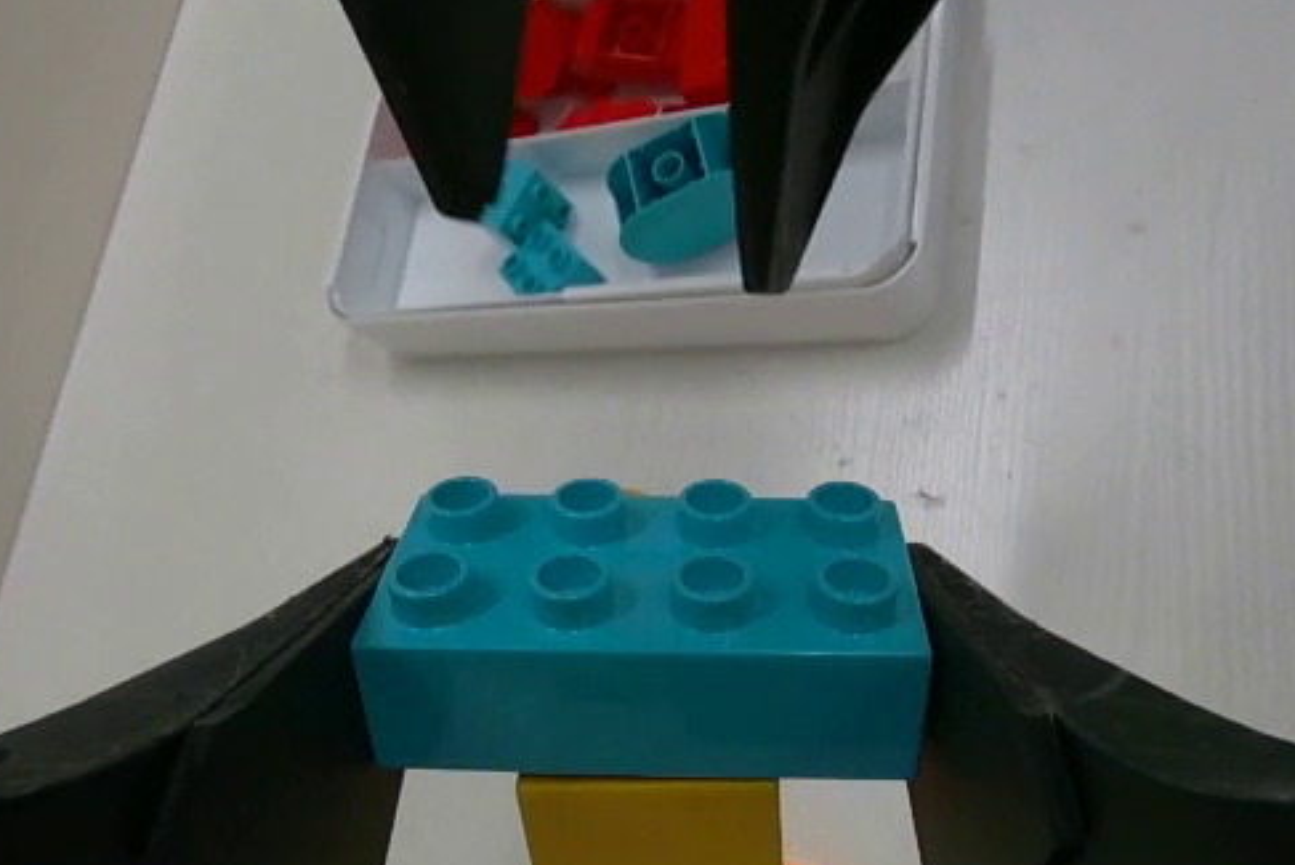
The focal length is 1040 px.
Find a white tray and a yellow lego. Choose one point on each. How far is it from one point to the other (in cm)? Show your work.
White tray: at (634, 307), depth ≈ 39.4 cm
Yellow lego: at (650, 831), depth ≈ 12.8 cm
Difference across the image ≈ 10.2 cm
Depth difference = 39.4 - 12.8 = 26.6 cm
Total distance = √(difference across the image² + depth difference²) = √(10.2² + 26.6²) = 28.5 cm
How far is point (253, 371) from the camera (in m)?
0.537
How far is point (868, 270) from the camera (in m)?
0.349
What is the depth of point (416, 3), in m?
0.141
